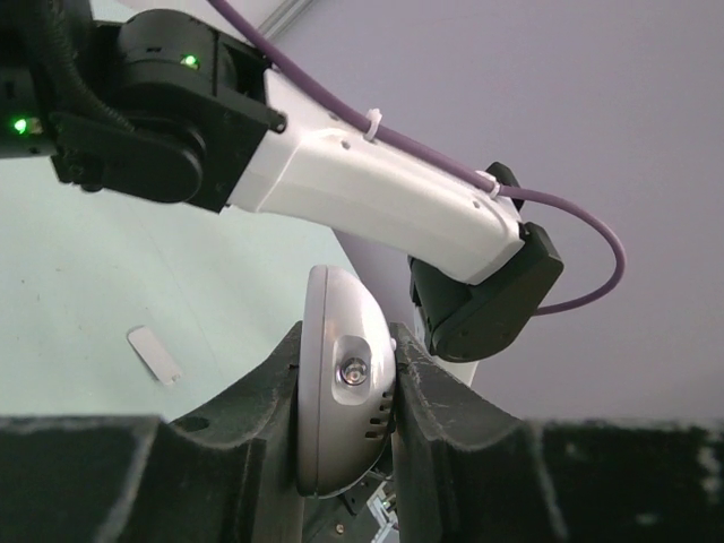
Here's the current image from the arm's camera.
Find the distance between the surface at [170, 71] and the camera.
Options: 7 in | 4 in
Answer: 7 in
Estimate the camera's range to the surface at [603, 167].
Options: 30 in | 62 in
Answer: 30 in
Quick one: depth of the surface at [628, 358]?
Options: 31 in | 62 in
Answer: 31 in
Is the surface at [654, 243] less than 70 in from the camera?
Options: Yes | No
Answer: Yes
Work out how far the surface at [649, 240] is from the camera's viewpoint.
Options: 17 in | 30 in | 50 in
Answer: 30 in
Let me check the distance from the surface at [170, 71] to the surface at [654, 243].
Options: 16 in | 9 in | 30 in
Answer: 30 in
What's the camera depth reading for the surface at [348, 361]?
Options: 2 in | 4 in
Answer: 4 in
